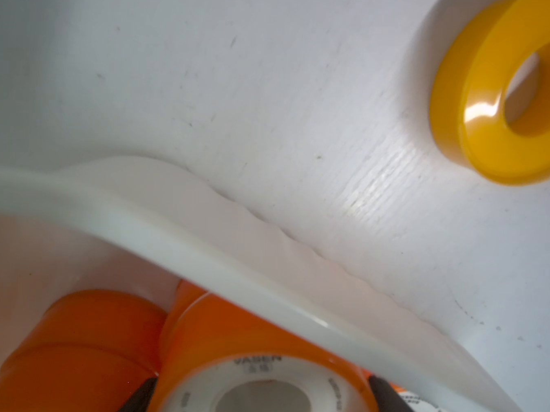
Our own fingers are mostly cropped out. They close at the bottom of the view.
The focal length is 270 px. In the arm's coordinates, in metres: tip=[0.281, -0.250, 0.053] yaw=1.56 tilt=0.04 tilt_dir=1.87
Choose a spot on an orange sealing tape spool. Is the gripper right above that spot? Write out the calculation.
Orange sealing tape spool: pixel (85, 358)
Spot straight below the gripper: (270, 304)
Offset right in the image ≈ -0.068 m
Offset up in the image ≈ 0.005 m (as if seen from straight overhead; perspective puts the point's pixel below the landing spot)
Image right, in the arm's axes = (cos(yaw), sin(yaw)) = (cos(1.56), sin(1.56)) = (0.011, 1.000)
Image up, in the arm's axes = (-sin(yaw), cos(yaw)) = (-1.000, 0.011)
Move = offset right × image right + offset up × image up = -0.068 × (0.011, 1.000) + 0.005 × (-1.000, 0.011) = (-0.006, -0.068) m
Target = tip + move = (0.281, -0.250) + (-0.006, -0.068) = (0.275, -0.318) m
Length of the move = √((-0.006)² + (-0.068)²) = 0.068 m
Lined up (within 0.02 m)? 0.068 ≥ 0.02, so no
